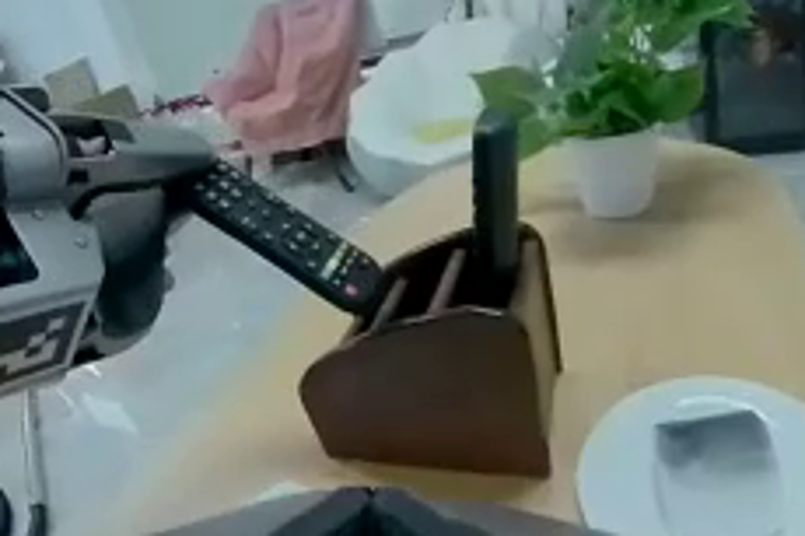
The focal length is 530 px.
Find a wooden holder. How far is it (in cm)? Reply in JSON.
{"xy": [435, 387], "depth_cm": 28.5}
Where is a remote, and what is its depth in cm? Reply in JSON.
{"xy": [239, 204], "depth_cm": 30.7}
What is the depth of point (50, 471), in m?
1.095
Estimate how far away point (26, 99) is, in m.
0.220
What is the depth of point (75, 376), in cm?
146.8
